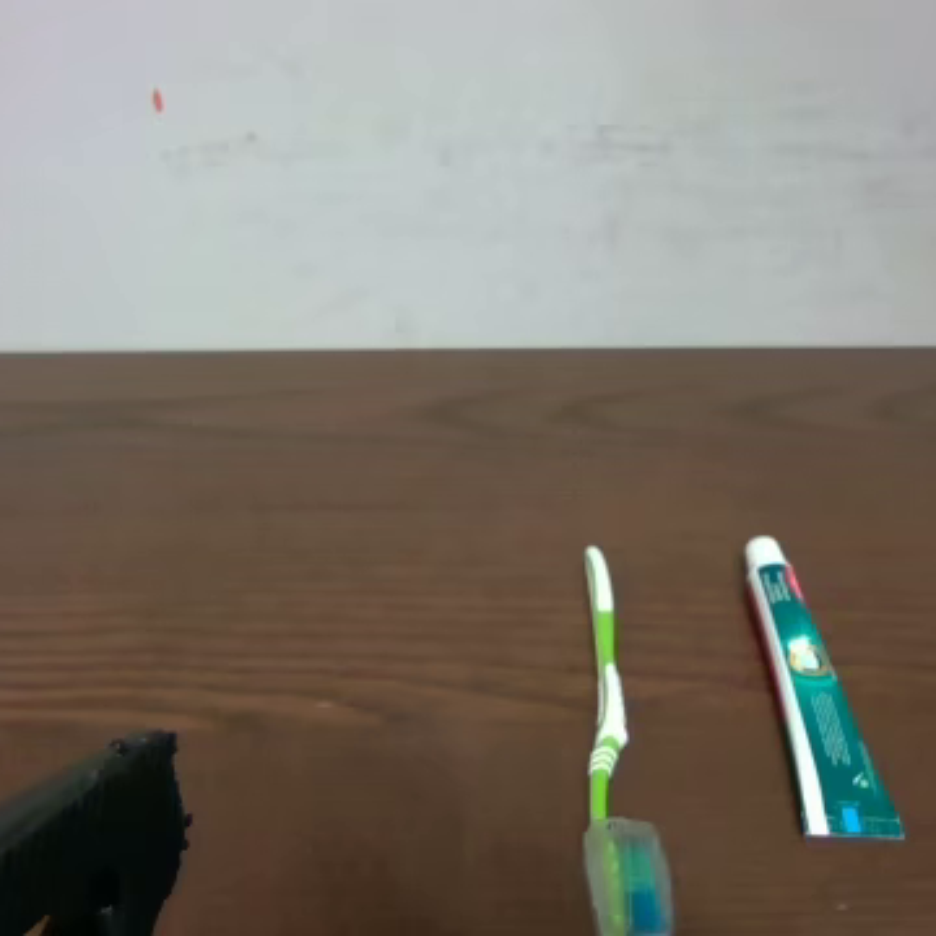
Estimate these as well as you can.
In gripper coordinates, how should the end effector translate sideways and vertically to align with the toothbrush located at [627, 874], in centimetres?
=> 1.9 centimetres right, 14.7 centimetres down
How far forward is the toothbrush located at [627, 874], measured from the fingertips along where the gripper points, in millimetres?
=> approximately 102 millimetres
